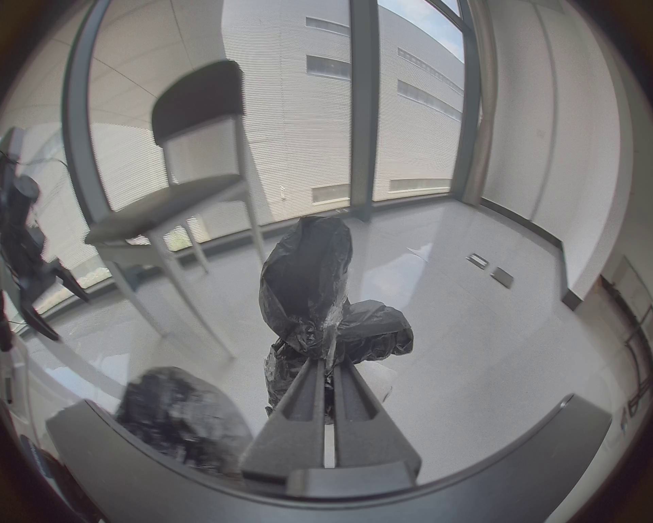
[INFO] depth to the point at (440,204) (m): 1.515
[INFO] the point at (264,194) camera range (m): 0.920
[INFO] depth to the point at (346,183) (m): 1.116
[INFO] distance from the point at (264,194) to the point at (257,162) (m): 0.182
